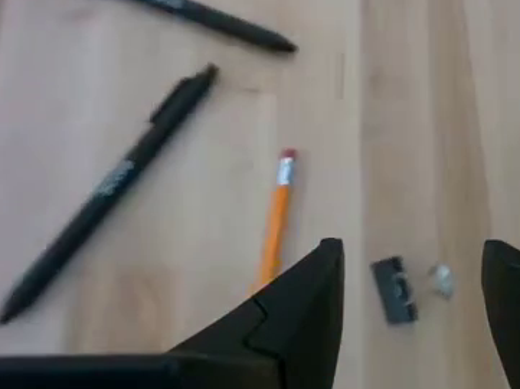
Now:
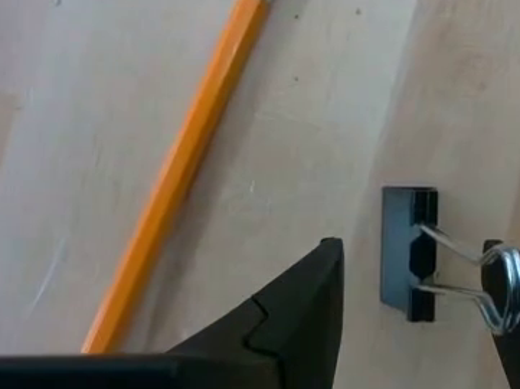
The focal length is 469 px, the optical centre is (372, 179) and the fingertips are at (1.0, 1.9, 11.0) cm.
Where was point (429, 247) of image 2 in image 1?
[405, 285]
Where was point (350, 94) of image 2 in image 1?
[340, 222]
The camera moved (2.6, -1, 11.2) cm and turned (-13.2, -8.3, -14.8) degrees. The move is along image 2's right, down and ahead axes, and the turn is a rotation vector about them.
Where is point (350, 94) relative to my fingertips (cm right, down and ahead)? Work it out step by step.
In image 1: (340, 222)
Lens distortion: small
Without the rotation = (340, 222) rotated by (13.2, 8.3, 14.8) degrees = (412, 114)
Parallax in x = 412 - 350 = 62 px
Pixels from centre = 412 - 372 = 40 px
Depth = (focal length * move right - pixels from centre * move ahead) / parallax = (469 * 2.6 - 40 * 11.2) / 62 = (1219.4 - 448) / 62 = 771.4 / 62 = 12.4 cm
Right of the camera = (x - centre x) * depth / focal length = (350 - 372) * 12.4 / 469 = -0.6 cm
Down from the camera = (y - centre y) * depth / focal length = (94 - 179) * 12.4 / 469 = -2.2 cm
From the fingertips = (right, down, depth) - fingertips = (-0.6, -2.2, 12.4) - (1.0, 1.9, 11.0) = (-1.6, -4.1, 1.4) cm
Would closing now pinch that exact spot? no
